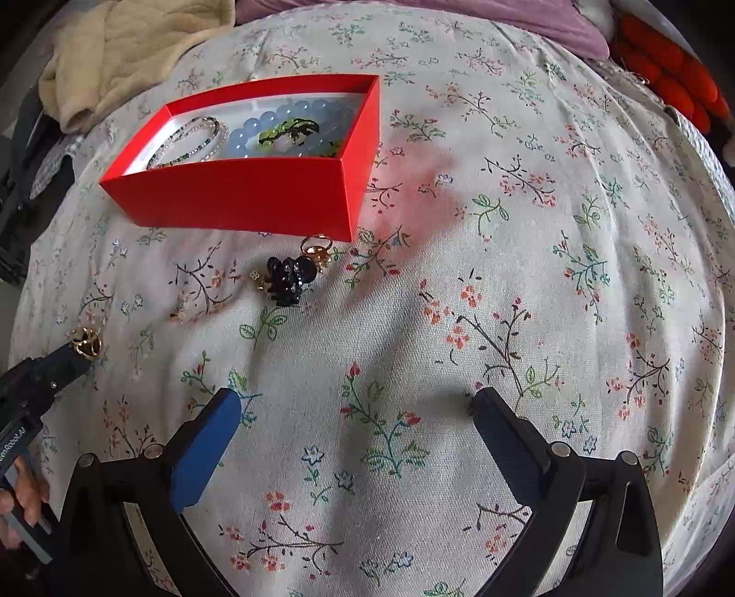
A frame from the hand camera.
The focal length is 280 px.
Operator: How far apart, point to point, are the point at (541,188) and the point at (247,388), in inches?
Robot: The distance is about 8.2 in.
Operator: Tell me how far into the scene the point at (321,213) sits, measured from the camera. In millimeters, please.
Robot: About 127 mm.
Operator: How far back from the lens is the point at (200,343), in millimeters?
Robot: I'd estimate 132 mm.
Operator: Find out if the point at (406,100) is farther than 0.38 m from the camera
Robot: No
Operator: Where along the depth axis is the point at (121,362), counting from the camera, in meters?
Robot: Close to 0.132 m.
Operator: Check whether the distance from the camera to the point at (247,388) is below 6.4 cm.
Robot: No
